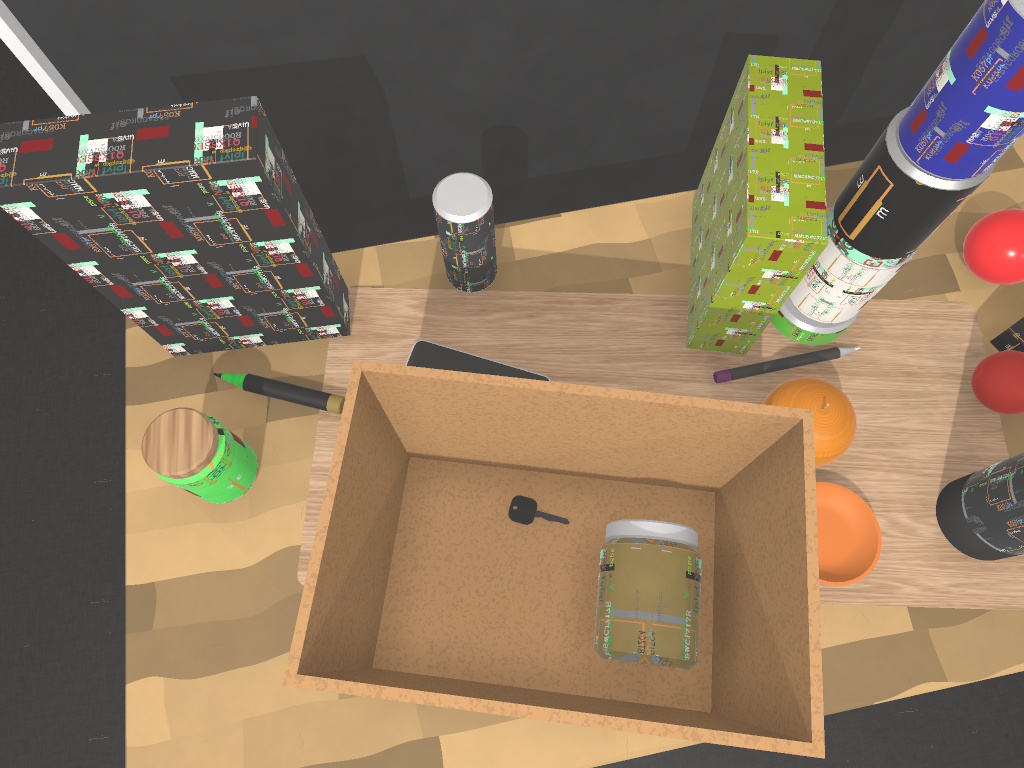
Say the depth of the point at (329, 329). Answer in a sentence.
It's 69.8 cm away.

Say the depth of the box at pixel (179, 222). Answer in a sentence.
The box at pixel (179, 222) sits about 51.2 cm away.

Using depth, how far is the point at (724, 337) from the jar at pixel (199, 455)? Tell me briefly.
47.7 cm or so.

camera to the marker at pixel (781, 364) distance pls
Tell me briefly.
68.8 cm.

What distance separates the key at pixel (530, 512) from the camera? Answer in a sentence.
The camera is 64.4 cm from the key at pixel (530, 512).

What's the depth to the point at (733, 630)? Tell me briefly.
54.8 cm from the camera.

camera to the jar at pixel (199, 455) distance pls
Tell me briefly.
Close to 56.5 cm.

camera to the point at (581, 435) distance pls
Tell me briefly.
53.9 cm, roughly.

